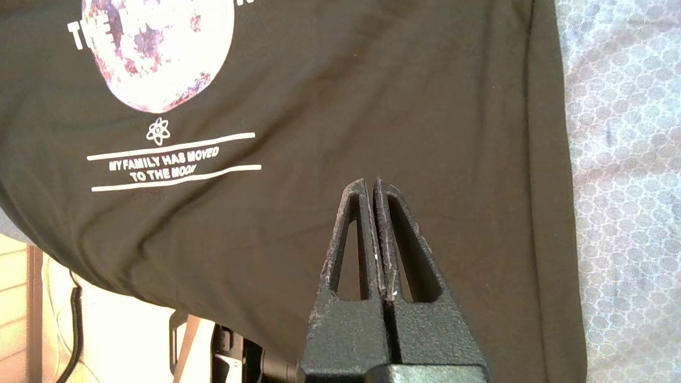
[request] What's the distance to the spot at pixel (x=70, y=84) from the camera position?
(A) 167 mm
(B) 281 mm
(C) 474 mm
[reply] (B)
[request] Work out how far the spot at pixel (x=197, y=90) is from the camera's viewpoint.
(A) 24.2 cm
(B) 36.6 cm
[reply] (A)
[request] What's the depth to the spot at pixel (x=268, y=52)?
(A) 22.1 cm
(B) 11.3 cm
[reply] (A)
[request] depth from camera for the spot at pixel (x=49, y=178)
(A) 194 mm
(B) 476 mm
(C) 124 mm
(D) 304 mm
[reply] (D)
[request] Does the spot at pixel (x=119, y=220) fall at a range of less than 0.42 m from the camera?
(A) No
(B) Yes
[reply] (B)
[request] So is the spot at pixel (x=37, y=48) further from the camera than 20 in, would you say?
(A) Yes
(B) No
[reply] (B)
